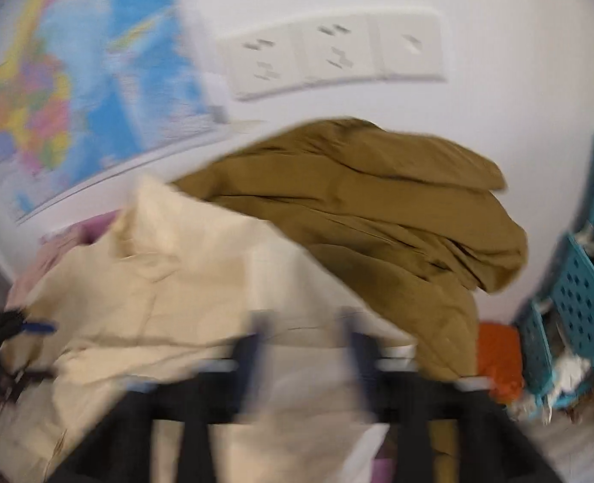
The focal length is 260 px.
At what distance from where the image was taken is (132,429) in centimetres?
4.5

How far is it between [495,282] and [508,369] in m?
0.397

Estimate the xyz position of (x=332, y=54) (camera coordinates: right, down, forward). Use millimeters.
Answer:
(37, -209, 237)

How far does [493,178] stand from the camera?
25.7 cm

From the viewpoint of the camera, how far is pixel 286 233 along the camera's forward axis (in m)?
0.261

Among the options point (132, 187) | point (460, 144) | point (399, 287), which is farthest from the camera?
point (132, 187)

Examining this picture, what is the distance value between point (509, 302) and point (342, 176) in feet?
1.811

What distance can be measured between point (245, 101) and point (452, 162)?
0.264 meters

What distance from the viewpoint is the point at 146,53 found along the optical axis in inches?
9.63

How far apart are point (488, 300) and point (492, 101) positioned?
17.50 inches

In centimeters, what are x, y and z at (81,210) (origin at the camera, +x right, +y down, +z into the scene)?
(-48.6, -7.4, 43.9)

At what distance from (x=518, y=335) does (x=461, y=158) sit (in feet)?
1.935

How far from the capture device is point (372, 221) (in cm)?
25.3

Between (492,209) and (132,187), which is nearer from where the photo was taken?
(492,209)

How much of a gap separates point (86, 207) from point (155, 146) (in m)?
0.261

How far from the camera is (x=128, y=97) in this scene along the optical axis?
288mm

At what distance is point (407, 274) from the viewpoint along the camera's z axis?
20.7cm

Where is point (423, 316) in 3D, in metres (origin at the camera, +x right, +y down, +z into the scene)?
(0.099, 0.059, 0.184)

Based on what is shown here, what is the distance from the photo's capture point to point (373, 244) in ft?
0.780

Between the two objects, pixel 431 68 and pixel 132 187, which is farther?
pixel 132 187

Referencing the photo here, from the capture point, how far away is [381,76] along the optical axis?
0.246 metres

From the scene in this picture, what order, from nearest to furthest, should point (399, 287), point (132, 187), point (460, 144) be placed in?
point (399, 287) → point (460, 144) → point (132, 187)
